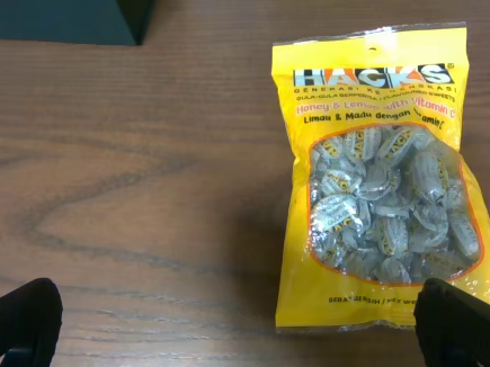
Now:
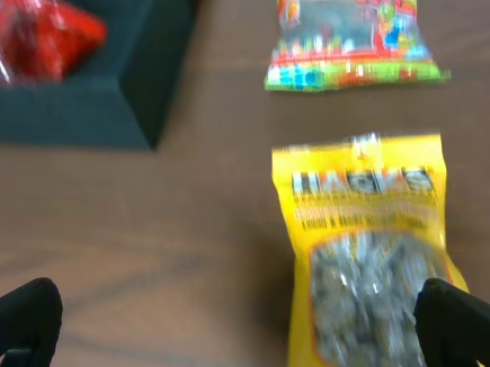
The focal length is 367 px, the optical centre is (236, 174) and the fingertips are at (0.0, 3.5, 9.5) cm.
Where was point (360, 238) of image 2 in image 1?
[367, 135]
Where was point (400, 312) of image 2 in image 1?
[406, 212]
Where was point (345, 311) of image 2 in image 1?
[346, 211]
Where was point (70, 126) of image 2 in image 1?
[40, 10]
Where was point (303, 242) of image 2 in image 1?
[304, 140]
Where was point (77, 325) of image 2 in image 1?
[58, 226]
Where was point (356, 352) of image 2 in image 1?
[355, 254]
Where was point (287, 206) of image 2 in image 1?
[287, 101]
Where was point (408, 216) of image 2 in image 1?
[422, 113]
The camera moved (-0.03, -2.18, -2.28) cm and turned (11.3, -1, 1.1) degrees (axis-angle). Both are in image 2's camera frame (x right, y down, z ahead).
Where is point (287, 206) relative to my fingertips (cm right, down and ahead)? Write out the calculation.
Match in image 1: (287, 101)
Lens distortion: small
Corrected for the turn = (287, 101) rotated by (-11.3, 1, -1.1) degrees = (292, 173)
Parallax in y = 173 - 206 = -33 px
Pixels from centre = 173 - 174 = -1 px
Depth = (focal length * move down - pixels from centre * move ahead) / parallax = (367 * (-2.18) - (-1) * (-2.28)) / (-33) = (-800.06 - 2.28) / (-33) = -802.34 / (-33) = 24.3 cm
Right of the camera = (x - centre x) * depth / focal length = (287 - 236) * 24.3 / 367 = 3.4 cm
Down from the camera = (y - centre y) * depth / focal length = (206 - 174) * 24.3 / 367 = 2.1 cm
Offset = (right, down, depth) - fingertips = (3.4, 2.1, 24.3) - (0.0, 3.5, 9.5) = (3.4, -1.4, 14.8) cm
Between the fingers? no
